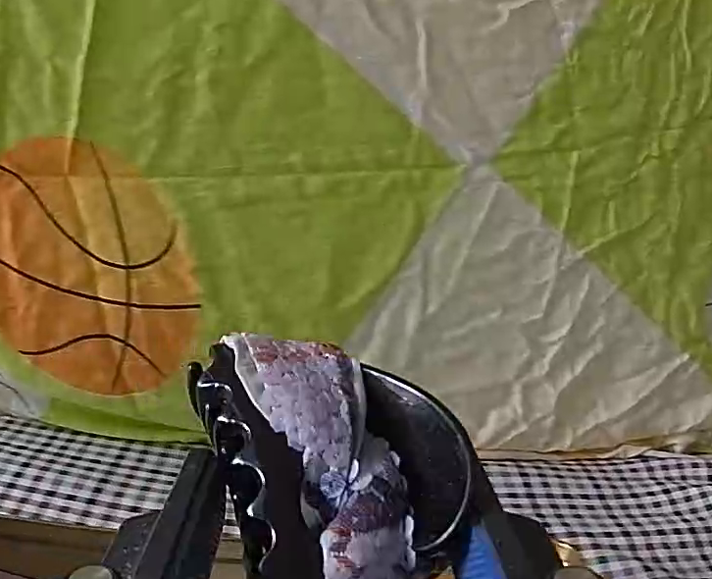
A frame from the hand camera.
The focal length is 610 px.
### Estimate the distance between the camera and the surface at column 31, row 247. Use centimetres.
33.1 cm

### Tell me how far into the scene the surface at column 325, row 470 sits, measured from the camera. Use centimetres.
10.6 cm

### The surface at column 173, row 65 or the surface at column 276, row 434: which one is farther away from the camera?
the surface at column 173, row 65

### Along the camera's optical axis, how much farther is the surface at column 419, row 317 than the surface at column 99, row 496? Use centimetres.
6.0 cm

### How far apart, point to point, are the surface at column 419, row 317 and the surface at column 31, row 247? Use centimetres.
24.9 cm

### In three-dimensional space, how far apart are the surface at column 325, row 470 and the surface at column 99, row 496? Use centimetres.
28.3 cm

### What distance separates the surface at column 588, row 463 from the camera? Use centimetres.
43.4 cm

